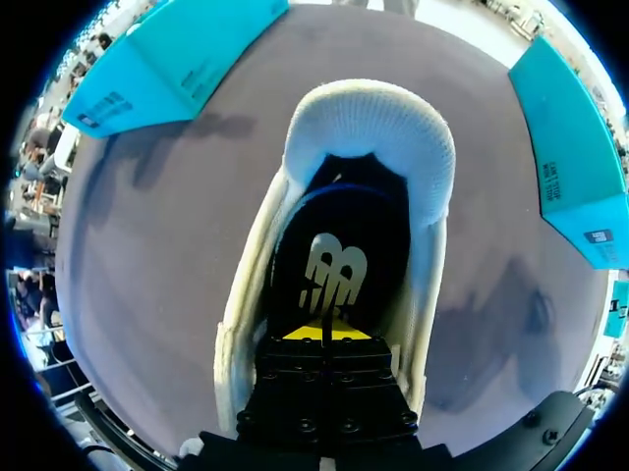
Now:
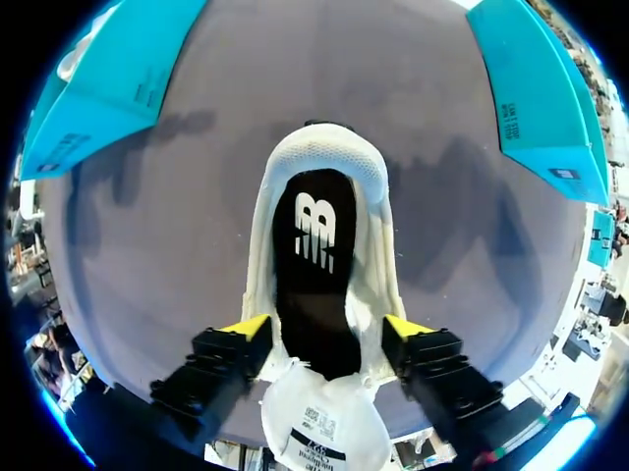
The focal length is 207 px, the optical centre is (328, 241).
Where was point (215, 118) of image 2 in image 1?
[253, 128]
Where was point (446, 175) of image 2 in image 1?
[487, 238]
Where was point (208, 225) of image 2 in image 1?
[213, 237]
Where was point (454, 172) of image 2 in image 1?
[494, 236]
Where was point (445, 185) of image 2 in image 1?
[484, 250]
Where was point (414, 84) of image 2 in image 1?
[461, 136]
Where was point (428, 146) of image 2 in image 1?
[471, 203]
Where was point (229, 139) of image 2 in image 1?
[261, 152]
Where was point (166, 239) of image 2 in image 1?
[166, 238]
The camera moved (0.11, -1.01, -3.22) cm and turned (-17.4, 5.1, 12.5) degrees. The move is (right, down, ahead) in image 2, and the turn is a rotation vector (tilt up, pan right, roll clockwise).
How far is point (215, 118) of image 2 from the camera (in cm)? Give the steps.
Same point in image 1: (253, 128)
Lens distortion: too large to triangulate
Depth ≈ 14.9 cm
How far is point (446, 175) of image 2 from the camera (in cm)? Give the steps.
Same point in image 1: (487, 238)
Lens distortion: too large to triangulate
Depth ≈ 18.4 cm
